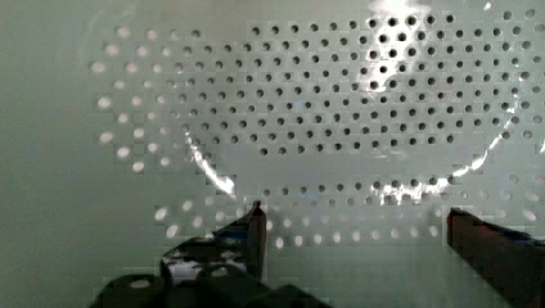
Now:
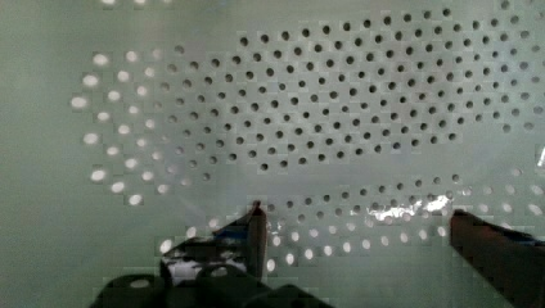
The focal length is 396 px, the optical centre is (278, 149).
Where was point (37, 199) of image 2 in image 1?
out of view
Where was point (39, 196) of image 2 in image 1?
out of view
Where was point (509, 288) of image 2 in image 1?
on the gripper
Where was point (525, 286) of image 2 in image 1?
on the gripper
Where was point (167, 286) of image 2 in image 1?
on the gripper
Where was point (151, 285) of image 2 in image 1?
on the gripper
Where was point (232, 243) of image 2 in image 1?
on the gripper
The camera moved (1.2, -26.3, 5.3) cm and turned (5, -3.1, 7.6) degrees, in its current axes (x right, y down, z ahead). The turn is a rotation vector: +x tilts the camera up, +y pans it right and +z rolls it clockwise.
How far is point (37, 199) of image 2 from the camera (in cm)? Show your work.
Same point in image 1: out of view, so can't triangulate
Estimated depth ≈ 16.8 cm
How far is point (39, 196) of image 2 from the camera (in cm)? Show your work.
Same point in image 1: out of view, so can't triangulate
Estimated depth ≈ 16.7 cm
